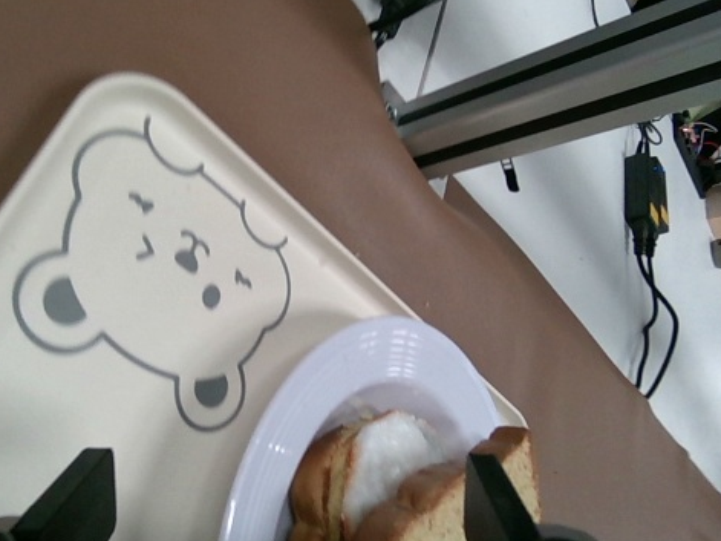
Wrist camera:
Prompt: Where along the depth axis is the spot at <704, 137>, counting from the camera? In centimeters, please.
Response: It's about 121.8 cm away.

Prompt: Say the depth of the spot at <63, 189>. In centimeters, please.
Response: 20.7 cm from the camera.

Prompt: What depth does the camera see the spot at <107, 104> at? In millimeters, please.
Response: Somewhere near 222 mm.

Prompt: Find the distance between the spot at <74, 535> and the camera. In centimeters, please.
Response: I'd say 12.5 cm.

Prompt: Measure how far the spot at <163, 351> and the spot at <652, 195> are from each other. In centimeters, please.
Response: Close to 76.2 cm.

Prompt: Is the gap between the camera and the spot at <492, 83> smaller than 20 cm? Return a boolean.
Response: False

